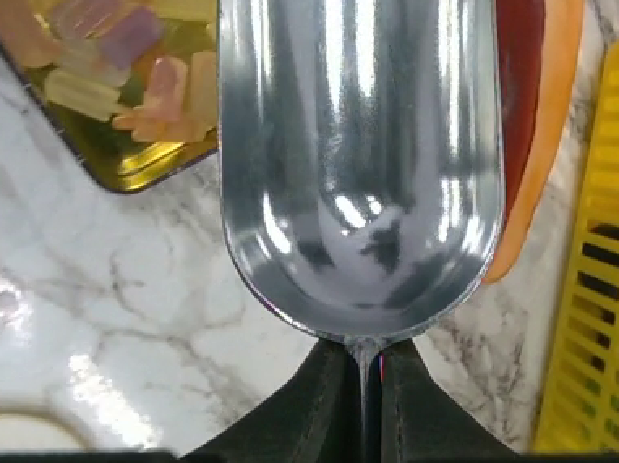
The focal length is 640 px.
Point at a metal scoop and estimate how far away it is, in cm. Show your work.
Position in the image: (360, 70)
Edges: (221, 120), (498, 115)
Size in the image = √((498 − 221)² + (120 − 115)²) = 277 px
True size ≈ 5.5 cm
Distance from the camera = focal length × true size / size in the image = 640 × 5.5 / 277 = 12.7 cm
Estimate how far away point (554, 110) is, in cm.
33.8
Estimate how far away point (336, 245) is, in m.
0.124
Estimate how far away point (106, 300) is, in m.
0.295
